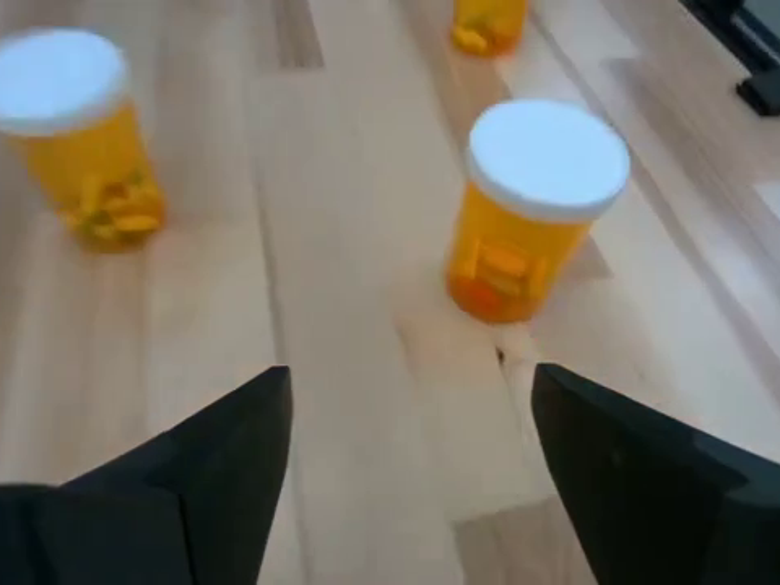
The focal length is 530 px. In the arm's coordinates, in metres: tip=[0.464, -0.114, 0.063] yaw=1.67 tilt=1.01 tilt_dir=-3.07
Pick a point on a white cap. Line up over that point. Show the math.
White cap: at (548, 156)
Going straight down, the gripper lands at: (393, 491)
Gap right in the picture ≈ 0.041 m
Gap up in the picture ≈ 0.071 m
Picture right, in the arm's axes = (cos(yaw), sin(yaw)) = (cos(1.67), sin(1.67)) = (-0.099, 0.995)
Picture up, in the arm's axes = (-sin(yaw), cos(yaw)) = (-0.995, -0.099)
Move = gap right * picture right + gap up * picture up = 0.041 * (-0.099, 0.995) + 0.071 * (-0.995, -0.099) = (-0.075, 0.034) m
Target = tip + move = (0.464, -0.114) + (-0.075, 0.034) = (0.389, -0.080) m
Distance to move = sqrt((-0.075)^2 + 0.034^2) = 0.082 m
Lined up before the move (within 0.02 m)? 0.082 >= 0.02, so no
